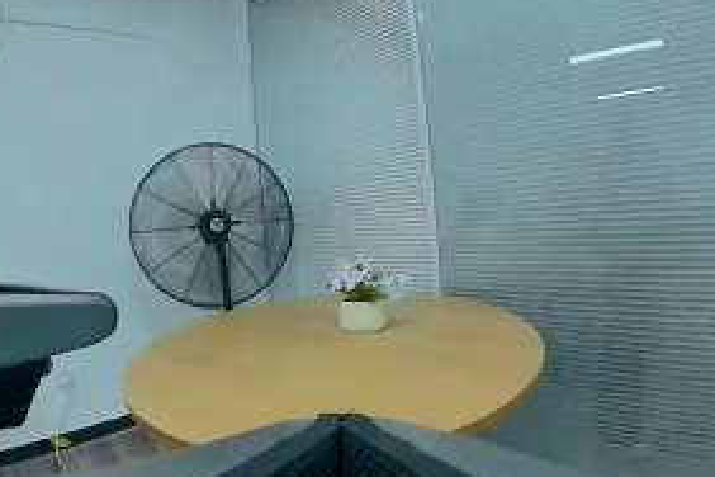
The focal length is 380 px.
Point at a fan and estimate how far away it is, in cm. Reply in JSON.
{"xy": [214, 224], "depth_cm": 178.2}
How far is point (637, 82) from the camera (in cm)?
86.7
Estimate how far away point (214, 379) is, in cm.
71.6
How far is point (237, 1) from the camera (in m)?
2.136
